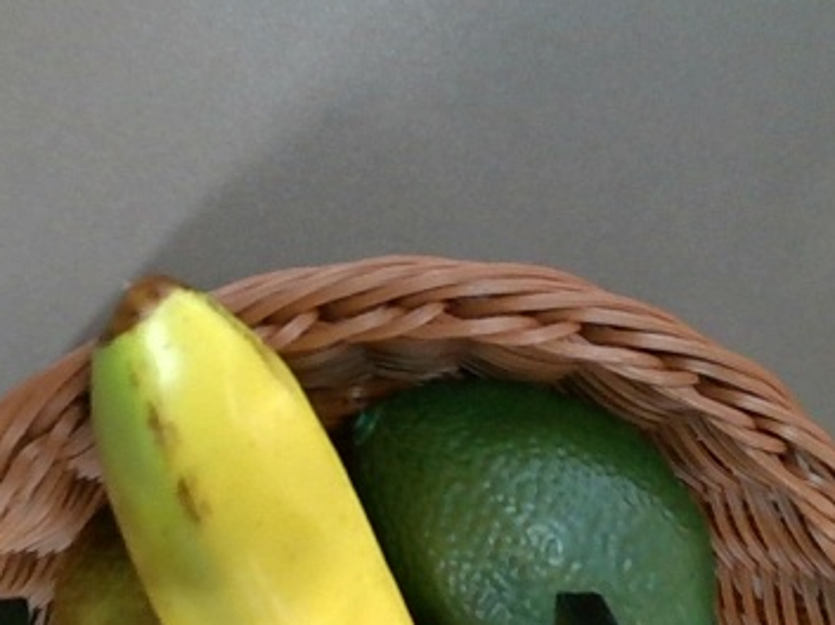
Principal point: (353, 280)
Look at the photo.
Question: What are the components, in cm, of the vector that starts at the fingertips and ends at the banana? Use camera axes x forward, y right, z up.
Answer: [-2.6, -0.6, 2.5]

